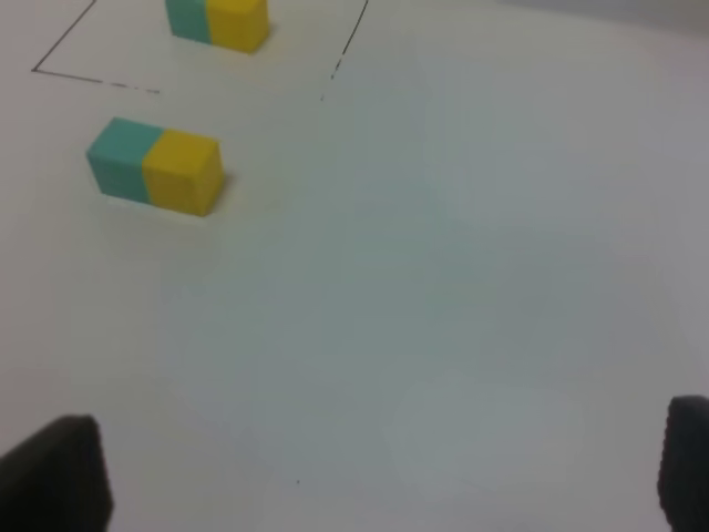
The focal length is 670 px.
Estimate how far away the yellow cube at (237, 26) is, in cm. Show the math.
Real size: about 5.0 cm
Edges: (209, 26), (268, 26)
Size in the image = 268 - 209 = 59 px
Distance = focal length * real size / size in the image = 670 * 5.0 / 59 = 56.8 cm
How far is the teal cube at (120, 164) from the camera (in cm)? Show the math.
Real size: about 5.2 cm
Edges: (114, 195), (129, 121)
Size in the image = sqrt((129 - 114)^2 + (195 - 121)^2) = 76 px
Distance = focal length * real size / size in the image = 670 * 5.2 / 76 = 45.8 cm
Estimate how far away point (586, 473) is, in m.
0.36
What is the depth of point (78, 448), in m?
0.11
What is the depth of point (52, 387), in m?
0.38
